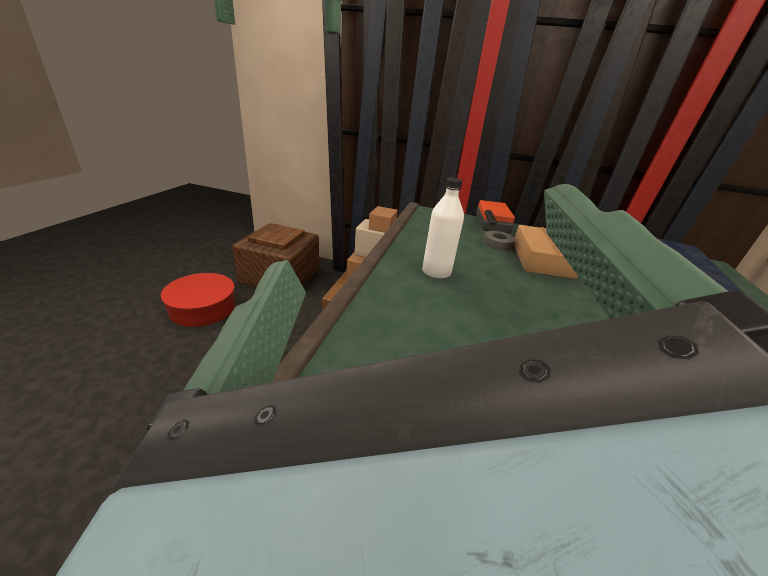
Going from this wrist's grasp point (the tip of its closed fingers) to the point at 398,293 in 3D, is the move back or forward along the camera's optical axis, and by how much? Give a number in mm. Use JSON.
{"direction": "forward", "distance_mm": 579}

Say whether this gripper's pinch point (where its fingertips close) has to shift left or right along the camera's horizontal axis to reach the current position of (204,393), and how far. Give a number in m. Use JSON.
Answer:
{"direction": "left", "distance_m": 0.062}

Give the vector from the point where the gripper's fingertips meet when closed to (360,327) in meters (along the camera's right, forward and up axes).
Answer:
(-0.054, 0.471, -0.089)

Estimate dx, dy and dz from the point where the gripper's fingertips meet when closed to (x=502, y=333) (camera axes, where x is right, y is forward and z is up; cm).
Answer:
(21.0, 49.4, -10.3)

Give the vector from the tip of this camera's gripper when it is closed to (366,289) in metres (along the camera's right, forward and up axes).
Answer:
(-0.049, 0.581, -0.021)

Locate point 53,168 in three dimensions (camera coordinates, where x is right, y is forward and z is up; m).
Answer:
(-3.430, 3.579, 1.240)

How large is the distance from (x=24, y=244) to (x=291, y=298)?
132.26 inches

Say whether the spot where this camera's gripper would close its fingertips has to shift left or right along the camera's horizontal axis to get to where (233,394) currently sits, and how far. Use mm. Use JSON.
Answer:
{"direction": "left", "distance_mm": 45}

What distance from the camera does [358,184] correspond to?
6.979 ft

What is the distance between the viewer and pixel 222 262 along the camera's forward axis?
8.032 ft

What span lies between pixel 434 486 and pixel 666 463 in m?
0.028

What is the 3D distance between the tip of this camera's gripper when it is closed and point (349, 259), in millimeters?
1781

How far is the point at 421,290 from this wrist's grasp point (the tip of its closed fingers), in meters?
0.602

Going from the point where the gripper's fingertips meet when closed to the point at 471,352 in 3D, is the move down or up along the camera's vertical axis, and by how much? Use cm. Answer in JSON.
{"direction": "down", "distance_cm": 3.0}

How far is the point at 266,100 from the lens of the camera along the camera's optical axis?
7.168ft

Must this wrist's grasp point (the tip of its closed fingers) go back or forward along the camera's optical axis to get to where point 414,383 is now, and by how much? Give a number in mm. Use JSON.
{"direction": "back", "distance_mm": 89}

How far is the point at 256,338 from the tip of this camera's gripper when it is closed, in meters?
0.074

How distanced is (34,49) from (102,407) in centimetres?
390.9

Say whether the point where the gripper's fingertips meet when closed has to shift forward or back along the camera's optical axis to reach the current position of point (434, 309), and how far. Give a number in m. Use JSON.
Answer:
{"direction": "forward", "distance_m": 0.541}

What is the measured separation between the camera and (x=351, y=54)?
6.278 feet
